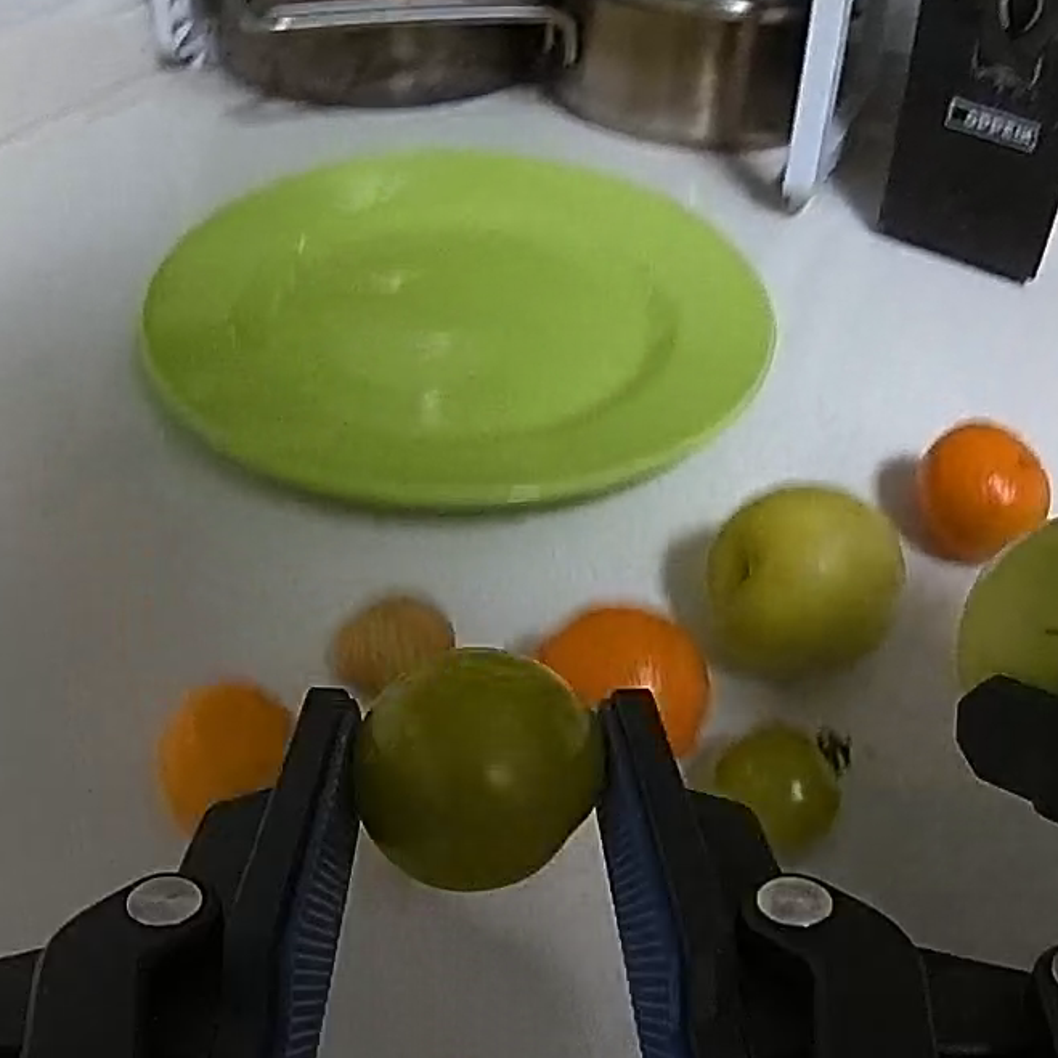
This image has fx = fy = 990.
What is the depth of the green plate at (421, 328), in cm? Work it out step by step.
True size ≈ 21.4 cm
Edge pixels: (142, 309), (769, 351)
Apparent size = √((769 − 142)² + (351 − 309)²) = 628 px
Depth = focal length × true size ÷ apparent size = 990 × 21.4 ÷ 628 = 33.7 cm
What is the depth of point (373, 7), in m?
0.45
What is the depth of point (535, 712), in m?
0.11
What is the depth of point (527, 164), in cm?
41.6
